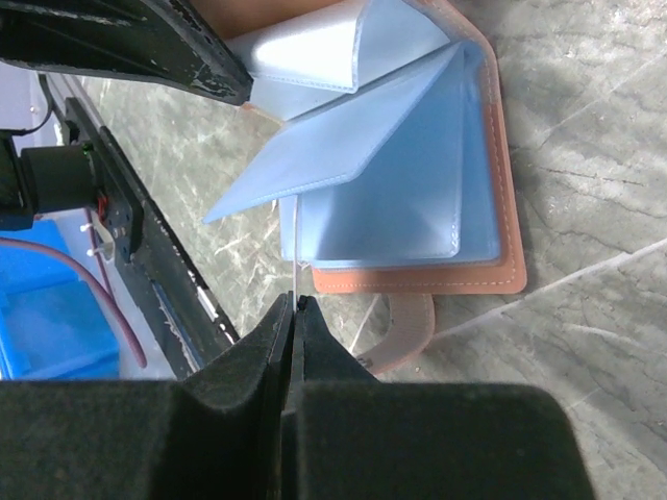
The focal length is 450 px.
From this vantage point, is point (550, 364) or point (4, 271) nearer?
point (550, 364)

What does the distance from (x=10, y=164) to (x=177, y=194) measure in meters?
0.177

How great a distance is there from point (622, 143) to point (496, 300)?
6.1 cm

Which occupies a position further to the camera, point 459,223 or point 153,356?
point 153,356

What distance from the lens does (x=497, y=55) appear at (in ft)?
0.454

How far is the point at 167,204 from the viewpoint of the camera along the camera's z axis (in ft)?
1.145

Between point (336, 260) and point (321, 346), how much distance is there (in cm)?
8.7

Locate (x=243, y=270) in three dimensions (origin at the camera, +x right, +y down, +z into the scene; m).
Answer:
(-0.056, 0.013, 0.280)

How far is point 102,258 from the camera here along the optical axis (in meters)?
0.511

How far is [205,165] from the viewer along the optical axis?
290mm

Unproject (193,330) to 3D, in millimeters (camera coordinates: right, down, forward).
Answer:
(-113, 65, 359)

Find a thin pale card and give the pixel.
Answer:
(295, 250)

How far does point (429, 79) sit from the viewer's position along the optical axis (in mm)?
127

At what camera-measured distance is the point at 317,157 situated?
131mm

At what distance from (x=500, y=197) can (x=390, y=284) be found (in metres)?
0.054

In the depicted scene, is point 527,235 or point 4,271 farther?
point 4,271

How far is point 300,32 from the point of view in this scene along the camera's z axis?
12.7 centimetres

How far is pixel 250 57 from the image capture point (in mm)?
143
